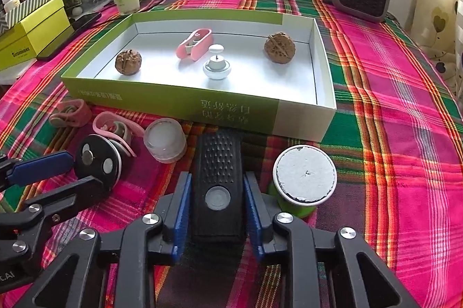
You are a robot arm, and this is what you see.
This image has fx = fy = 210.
Operator: if the fingers only open to 10 mm, is the black grater-like bar narrow enough for them? Reply YES or NO.
Robot: NO
Operator: To reach the white knob, which is stationary, would the black grater-like bar move closer to the camera or farther from the camera?
Robot: farther
Operator: The pink clip stays where it is. Does the black grater-like bar need to move up or down in the image to get there?
Robot: up
